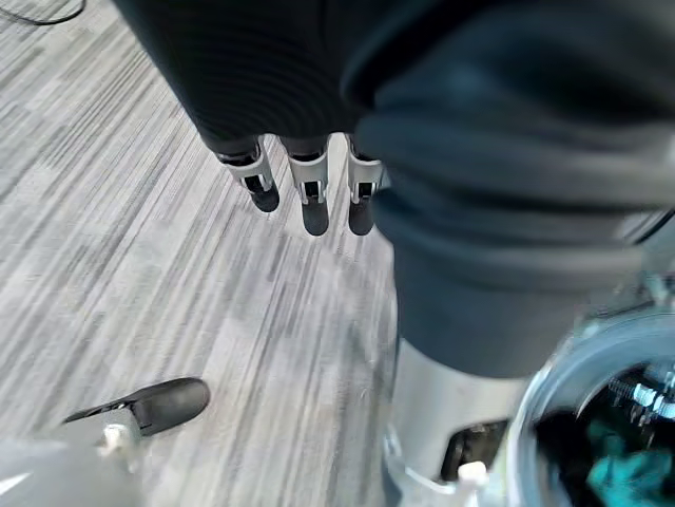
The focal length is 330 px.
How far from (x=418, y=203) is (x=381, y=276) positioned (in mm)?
710

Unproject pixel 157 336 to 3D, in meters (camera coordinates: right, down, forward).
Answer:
(-0.286, 0.097, 0.506)

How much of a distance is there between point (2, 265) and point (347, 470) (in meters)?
0.599

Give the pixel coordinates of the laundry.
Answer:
(618,469)

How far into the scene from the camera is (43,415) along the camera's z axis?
416mm

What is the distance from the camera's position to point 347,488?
566mm

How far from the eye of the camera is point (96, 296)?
1.595ft

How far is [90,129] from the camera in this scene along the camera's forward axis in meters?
0.559

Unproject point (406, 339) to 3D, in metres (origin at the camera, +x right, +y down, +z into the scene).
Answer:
(0.016, 0.017, 0.084)

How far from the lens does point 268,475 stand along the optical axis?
1.694 ft

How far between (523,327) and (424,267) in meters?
0.023

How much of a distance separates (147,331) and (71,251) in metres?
0.158

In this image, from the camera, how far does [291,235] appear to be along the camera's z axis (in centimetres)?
67.7

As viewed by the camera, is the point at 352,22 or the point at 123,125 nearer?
the point at 352,22

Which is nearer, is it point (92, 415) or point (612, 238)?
point (612, 238)

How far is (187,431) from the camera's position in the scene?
1.595 feet

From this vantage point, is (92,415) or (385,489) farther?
(92,415)

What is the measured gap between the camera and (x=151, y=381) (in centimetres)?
48.5
